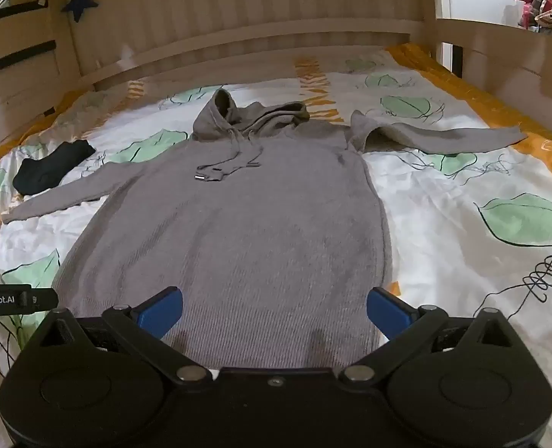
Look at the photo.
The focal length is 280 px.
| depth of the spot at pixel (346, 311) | 20.7 centimeters |
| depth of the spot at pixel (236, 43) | 111.8 centimeters |
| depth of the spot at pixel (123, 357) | 5.6 centimeters |
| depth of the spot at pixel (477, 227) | 22.1 centimeters |
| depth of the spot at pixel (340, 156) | 40.9 centimeters |
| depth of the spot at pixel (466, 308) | 17.4 centimeters |
